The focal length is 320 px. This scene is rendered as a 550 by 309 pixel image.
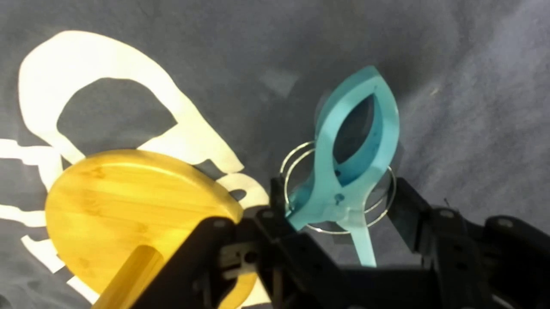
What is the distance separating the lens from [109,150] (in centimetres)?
20.5

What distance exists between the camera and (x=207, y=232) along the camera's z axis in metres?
0.111

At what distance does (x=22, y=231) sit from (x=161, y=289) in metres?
0.244

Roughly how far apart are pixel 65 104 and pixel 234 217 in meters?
0.126

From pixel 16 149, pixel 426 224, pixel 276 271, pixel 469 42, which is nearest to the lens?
pixel 276 271

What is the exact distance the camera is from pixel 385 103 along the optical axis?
14.2cm

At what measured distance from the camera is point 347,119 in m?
0.170

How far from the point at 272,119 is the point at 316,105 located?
0.026 m

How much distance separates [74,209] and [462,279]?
23.5cm

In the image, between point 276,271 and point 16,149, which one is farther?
point 16,149

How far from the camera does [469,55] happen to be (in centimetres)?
14.6

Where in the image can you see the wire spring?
(331,231)

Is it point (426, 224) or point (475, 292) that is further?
point (426, 224)

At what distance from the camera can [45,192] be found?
0.232 meters

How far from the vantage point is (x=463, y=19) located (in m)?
0.139

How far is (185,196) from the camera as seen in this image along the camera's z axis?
199 millimetres

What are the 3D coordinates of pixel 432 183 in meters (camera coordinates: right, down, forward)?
(0.090, 0.017, 0.181)

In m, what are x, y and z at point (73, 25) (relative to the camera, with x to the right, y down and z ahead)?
(-0.109, -0.070, 0.170)
